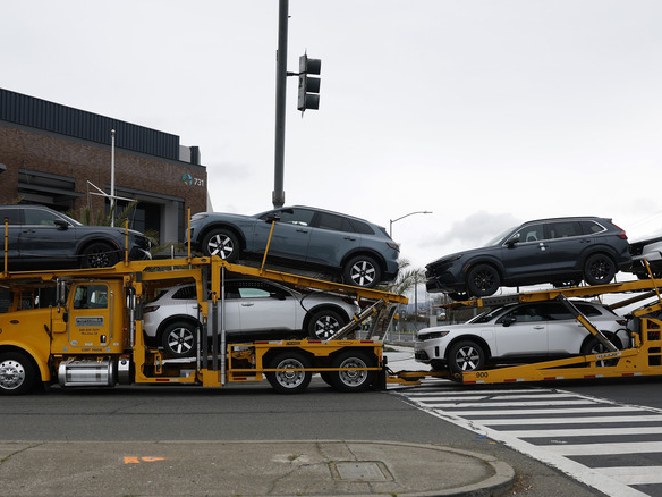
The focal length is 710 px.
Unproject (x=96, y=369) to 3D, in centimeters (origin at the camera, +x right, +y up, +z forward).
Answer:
(-441, -228, 1334)

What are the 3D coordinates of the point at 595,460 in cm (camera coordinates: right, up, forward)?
(278, -222, 747)

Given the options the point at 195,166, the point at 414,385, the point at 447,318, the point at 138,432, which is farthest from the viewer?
the point at 195,166

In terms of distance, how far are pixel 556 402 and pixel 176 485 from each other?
341 inches

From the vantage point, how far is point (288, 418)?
10.7 metres

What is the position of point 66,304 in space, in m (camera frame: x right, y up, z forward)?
(-5.08, -1.08, 13.56)

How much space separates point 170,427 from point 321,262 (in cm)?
496

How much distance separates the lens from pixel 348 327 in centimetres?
1378

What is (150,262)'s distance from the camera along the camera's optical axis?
44.1 ft

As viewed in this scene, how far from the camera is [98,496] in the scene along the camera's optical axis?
545 cm

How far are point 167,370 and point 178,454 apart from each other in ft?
22.1

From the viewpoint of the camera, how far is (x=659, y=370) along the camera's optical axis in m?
14.7

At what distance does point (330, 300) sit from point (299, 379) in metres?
1.66

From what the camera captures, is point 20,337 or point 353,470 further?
point 20,337

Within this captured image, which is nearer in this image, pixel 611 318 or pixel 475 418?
pixel 475 418

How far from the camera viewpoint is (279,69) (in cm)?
1288

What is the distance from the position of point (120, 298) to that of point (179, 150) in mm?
44848

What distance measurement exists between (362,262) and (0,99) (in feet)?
120

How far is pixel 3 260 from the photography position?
13.4 m

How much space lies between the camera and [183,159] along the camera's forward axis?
59.1 metres

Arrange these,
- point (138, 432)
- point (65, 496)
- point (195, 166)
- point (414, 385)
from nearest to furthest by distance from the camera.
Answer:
point (65, 496), point (138, 432), point (414, 385), point (195, 166)

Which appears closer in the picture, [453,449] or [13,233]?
[453,449]

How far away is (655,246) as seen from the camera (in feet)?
50.2
